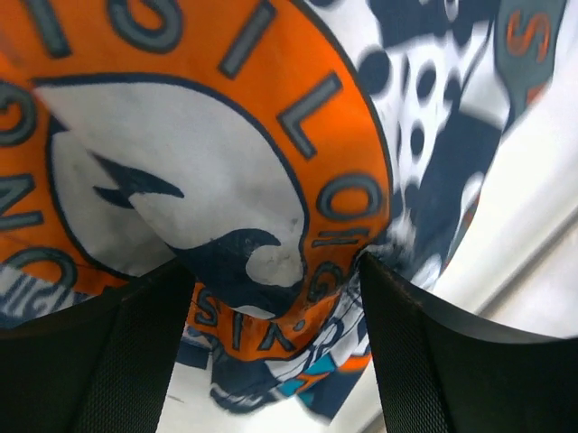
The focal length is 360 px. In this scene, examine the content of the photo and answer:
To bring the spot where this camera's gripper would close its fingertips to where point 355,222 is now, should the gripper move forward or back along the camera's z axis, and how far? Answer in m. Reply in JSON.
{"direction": "back", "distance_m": 0.026}

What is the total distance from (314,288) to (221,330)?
4.4cm

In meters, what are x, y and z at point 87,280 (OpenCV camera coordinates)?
(-0.070, 0.021, 0.122)

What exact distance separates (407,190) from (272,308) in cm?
6.9

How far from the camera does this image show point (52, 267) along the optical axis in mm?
115

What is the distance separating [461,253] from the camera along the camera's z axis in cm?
25.9

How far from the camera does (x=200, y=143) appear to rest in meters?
0.10

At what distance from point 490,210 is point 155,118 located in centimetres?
24.9

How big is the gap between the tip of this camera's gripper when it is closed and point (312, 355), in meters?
0.04

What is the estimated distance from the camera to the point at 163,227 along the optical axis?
0.349 ft

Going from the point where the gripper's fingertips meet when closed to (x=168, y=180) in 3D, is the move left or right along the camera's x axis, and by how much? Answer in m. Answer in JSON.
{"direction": "left", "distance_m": 0.027}

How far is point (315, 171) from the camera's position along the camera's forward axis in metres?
0.11

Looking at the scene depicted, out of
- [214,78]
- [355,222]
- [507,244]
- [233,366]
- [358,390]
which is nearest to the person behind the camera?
[214,78]

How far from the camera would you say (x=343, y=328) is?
15.3cm

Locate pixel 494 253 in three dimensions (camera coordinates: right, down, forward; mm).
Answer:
(166, 27, 285)

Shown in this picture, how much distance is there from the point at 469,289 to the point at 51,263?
0.935ft

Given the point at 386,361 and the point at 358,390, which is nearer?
the point at 386,361

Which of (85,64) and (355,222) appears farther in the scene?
(355,222)

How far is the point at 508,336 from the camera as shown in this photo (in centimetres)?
6.6

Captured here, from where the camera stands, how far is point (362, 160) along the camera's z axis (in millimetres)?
114

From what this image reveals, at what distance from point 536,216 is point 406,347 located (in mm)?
281

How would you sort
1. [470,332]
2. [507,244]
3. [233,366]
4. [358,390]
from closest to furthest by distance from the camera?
1. [470,332]
2. [233,366]
3. [358,390]
4. [507,244]

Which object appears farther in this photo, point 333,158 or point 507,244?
point 507,244

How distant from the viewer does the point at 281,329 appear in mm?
137

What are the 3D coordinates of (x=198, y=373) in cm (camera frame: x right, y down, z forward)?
(-4.4, 7.5, 17.3)

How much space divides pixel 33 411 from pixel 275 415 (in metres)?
0.18

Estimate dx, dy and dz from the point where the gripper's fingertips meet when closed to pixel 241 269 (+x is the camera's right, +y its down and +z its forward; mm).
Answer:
(-10, 0, -32)
